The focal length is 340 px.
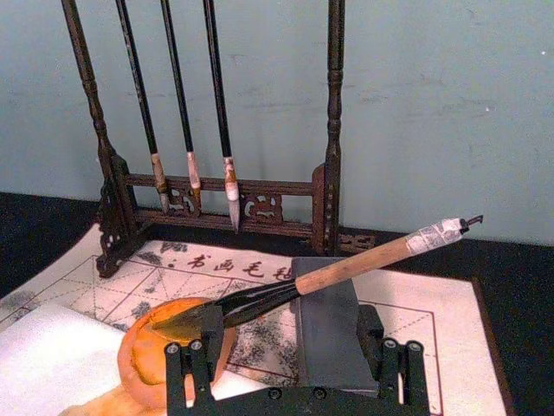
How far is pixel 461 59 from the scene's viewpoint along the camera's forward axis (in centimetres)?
34.2

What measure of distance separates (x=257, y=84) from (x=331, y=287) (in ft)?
0.906

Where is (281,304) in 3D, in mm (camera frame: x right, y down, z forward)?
(5, 67, 236)

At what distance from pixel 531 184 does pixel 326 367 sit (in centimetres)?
33.2

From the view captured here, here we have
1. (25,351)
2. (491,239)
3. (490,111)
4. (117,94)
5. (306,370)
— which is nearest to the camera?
(306,370)

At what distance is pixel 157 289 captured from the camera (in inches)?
14.70

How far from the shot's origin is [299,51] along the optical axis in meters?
0.388

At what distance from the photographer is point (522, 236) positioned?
404mm

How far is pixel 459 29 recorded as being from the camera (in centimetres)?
33.1

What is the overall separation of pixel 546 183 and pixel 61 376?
509mm

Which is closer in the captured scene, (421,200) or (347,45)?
(347,45)

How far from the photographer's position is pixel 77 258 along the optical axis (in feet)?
1.450

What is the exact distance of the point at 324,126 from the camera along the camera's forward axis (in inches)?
16.48

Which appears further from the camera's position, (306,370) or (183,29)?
(183,29)

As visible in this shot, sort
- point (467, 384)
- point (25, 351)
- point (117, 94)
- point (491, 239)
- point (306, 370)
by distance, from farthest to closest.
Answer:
point (117, 94), point (491, 239), point (25, 351), point (467, 384), point (306, 370)

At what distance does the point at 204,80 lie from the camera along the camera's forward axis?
441 mm

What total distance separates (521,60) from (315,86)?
0.671 ft

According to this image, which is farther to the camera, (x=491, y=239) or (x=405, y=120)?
(x=491, y=239)

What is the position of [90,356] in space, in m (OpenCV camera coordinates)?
(-0.160, 0.128, 0.292)

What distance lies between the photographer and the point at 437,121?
376 mm

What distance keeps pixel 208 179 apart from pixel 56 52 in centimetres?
34.8

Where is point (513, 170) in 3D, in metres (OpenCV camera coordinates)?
(0.264, -0.042, 0.373)

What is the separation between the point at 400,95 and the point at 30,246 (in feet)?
1.750
